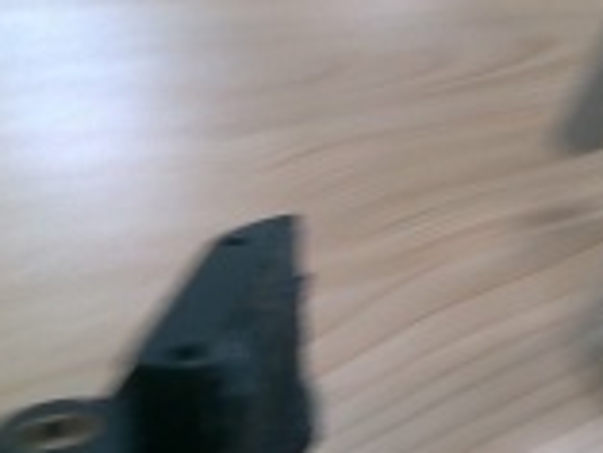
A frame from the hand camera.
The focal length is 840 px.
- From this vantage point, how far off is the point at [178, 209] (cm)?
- Its depth is about 21.3 cm.
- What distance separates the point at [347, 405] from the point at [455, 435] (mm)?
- Roughly 24 mm in a straight line.
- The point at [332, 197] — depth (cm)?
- Roughly 22.8 cm from the viewpoint.
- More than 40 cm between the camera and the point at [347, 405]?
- nope
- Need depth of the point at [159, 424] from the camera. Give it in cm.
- It's roughly 7.4 cm from the lens.
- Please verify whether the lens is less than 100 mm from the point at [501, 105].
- nope
